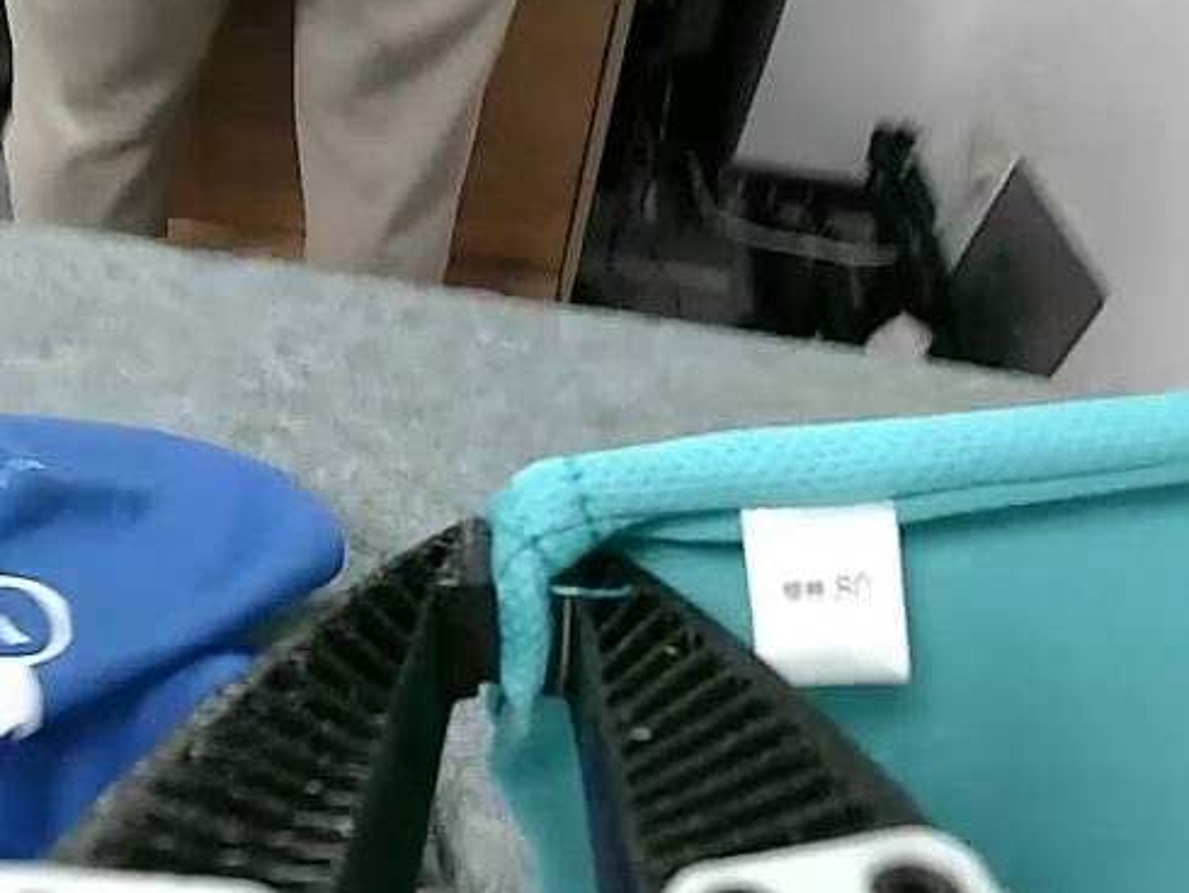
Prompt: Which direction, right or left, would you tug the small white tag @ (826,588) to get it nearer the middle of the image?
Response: left

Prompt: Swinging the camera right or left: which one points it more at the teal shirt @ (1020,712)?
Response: right

